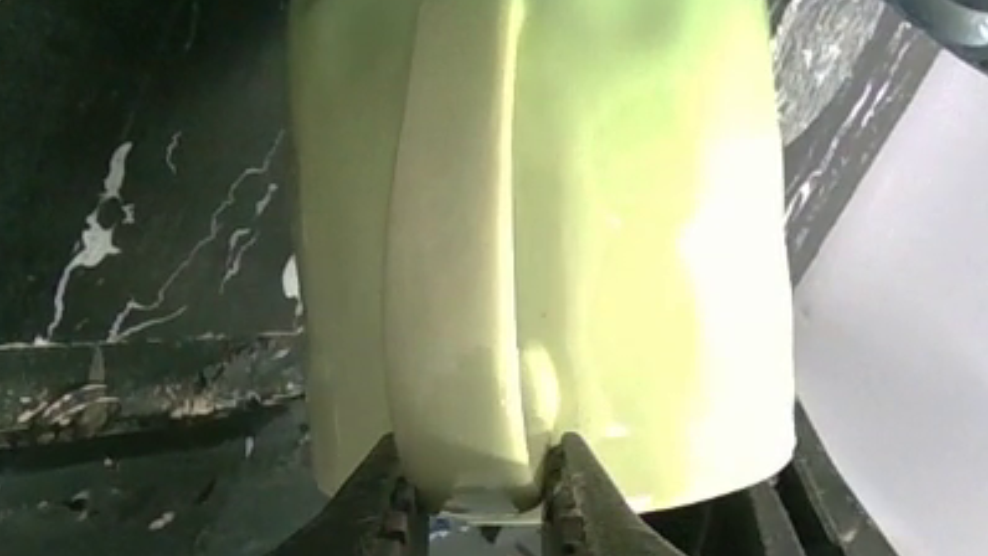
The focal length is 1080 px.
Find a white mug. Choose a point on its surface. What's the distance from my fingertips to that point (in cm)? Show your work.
Where the fingertips would meet: at (479, 456), depth ≈ 14.9 cm
White mug: at (534, 105), depth ≈ 14.9 cm
Ahead = object depth − fingertip depth = 14.9 − 14.9 = 0.0 cm
Right of the fingertips ≈ 0.8 cm
Down from the fingertips ≈ -4.9 cm
Total distance = √(ahead² + right² + down²) = √(0.0² + 0.8² + (-4.9)²) = 5.0 cm
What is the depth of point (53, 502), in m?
0.244
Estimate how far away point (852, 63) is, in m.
0.527
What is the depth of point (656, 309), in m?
0.156
